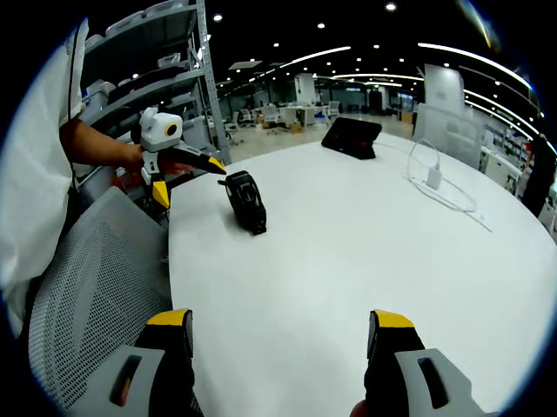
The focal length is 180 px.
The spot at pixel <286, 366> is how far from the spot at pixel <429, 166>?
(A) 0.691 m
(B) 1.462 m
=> (A)
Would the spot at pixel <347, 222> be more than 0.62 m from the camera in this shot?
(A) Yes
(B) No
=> (B)
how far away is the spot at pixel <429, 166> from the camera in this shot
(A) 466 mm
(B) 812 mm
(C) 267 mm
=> (A)
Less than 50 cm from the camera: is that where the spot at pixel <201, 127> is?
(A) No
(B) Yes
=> (A)
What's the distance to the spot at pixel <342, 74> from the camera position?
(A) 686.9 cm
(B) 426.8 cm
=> (B)
